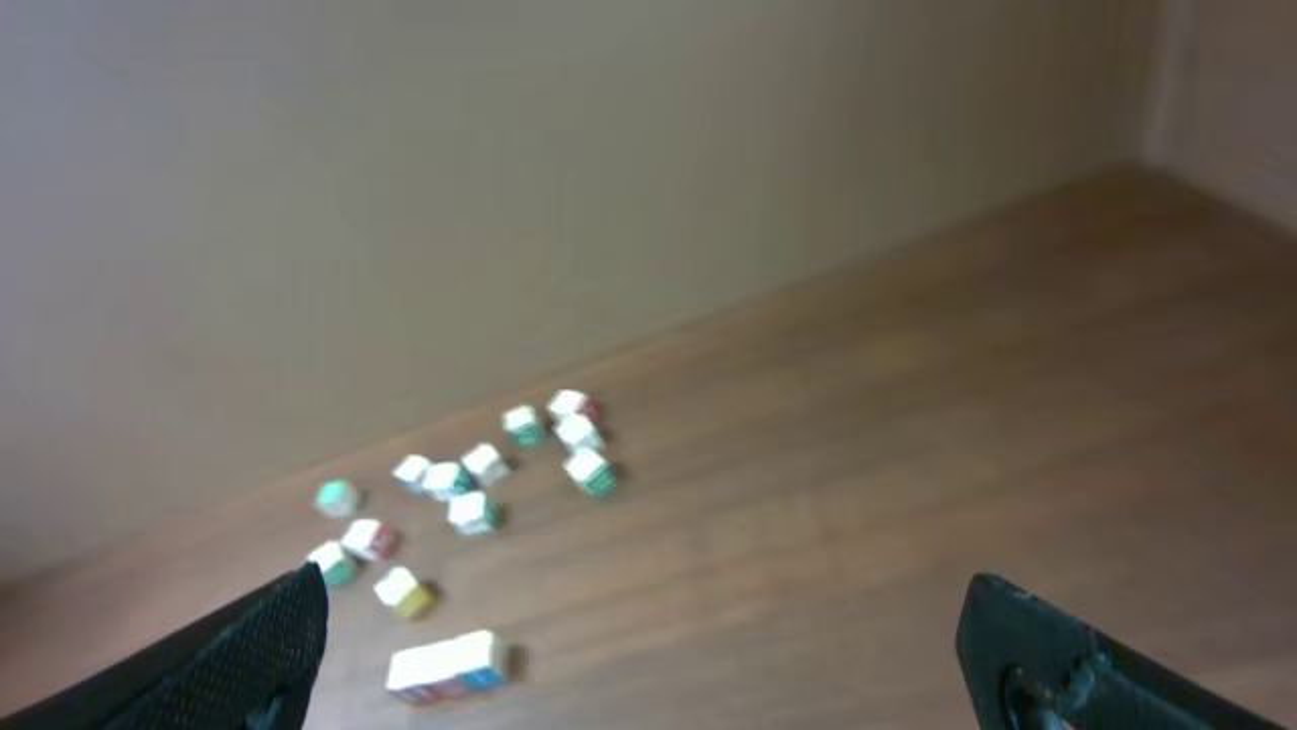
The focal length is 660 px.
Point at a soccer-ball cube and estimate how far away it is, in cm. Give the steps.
Pixel: (371, 540)
Endpoints: (349, 528), (391, 552)
Size in pixels = √((391 - 349)² + (552 - 528)²) = 48 px
True size ≈ 5.1 cm
Distance from the camera = focal length × true size / size in pixels = 660 × 5.1 / 48 = 70.1 cm
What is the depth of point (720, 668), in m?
0.478
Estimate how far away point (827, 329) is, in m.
0.711
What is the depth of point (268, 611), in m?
0.080
